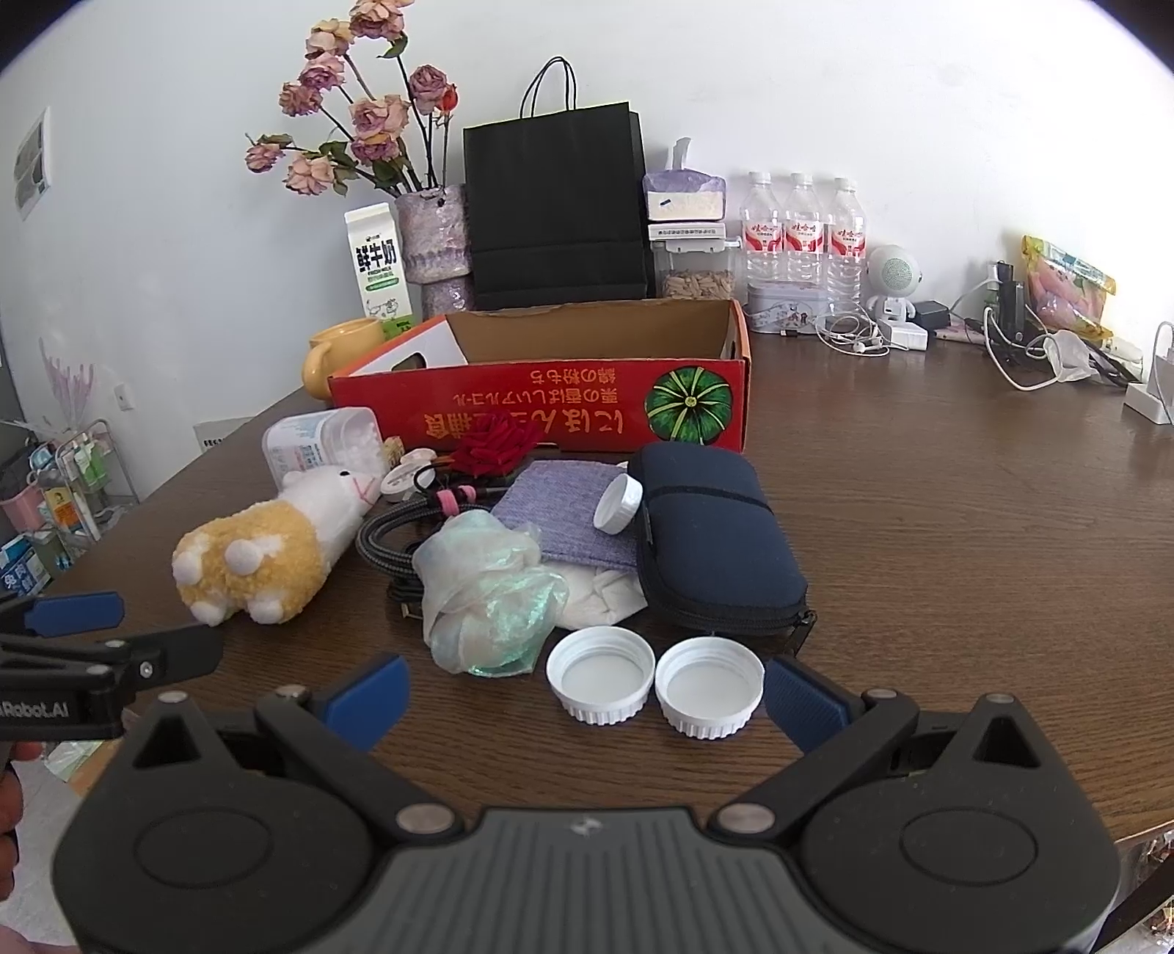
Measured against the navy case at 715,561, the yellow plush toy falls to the left in the image.
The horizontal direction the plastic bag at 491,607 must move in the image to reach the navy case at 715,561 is right.
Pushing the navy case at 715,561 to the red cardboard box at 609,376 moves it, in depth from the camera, farther
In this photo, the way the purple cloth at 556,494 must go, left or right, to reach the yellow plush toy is left.
